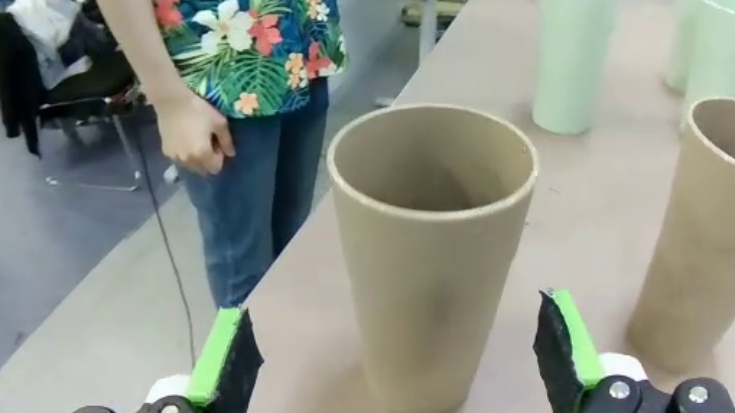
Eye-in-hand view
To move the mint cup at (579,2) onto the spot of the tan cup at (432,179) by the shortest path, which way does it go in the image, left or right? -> Left
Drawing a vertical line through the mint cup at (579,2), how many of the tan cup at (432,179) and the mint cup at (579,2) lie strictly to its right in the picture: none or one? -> None
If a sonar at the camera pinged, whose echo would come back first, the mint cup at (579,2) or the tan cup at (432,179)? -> The tan cup
